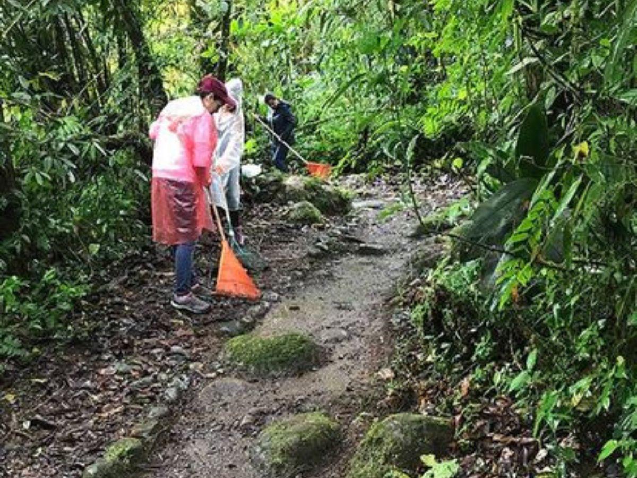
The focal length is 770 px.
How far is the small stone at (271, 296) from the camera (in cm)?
604.3
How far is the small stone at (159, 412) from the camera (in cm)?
433.2
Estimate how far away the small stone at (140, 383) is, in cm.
462.1
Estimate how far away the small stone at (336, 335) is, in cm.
522.7
